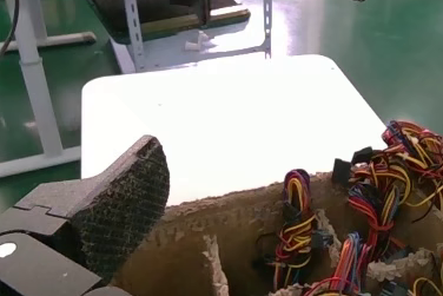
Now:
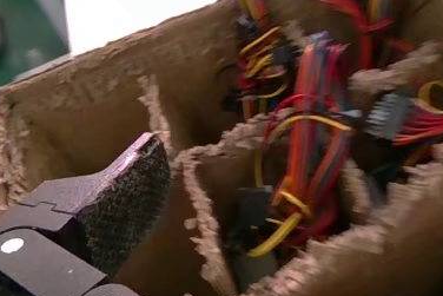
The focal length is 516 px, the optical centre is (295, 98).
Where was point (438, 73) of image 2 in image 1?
[426, 272]
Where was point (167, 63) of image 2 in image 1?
[223, 225]
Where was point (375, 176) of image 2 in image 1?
out of view
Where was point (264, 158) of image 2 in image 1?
out of view
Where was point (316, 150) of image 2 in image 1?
out of view
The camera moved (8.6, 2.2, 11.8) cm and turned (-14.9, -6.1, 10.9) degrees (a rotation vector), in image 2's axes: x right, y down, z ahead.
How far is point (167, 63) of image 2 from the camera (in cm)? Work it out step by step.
Same point in image 1: (223, 225)
Lens distortion: small
With the camera's turn undone = (223, 225) rotated by (14.9, 6.1, -10.9) degrees = (292, 94)
Shift in x = 292 − 167 = 125 px
Pixels from centre = 292 − 295 = -3 px
Depth = (focal length × move right − pixels from centre × move ahead) / shift = (516 × 8.6 − (-3) × 11.8) / 125 = (4437.6 − (-35.4)) / 125 = 4473 / 125 = 35.8 cm
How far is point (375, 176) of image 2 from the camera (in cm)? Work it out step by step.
Same point in image 1: out of view, so can't triangulate
Depth by eye ≈ 33.6 cm
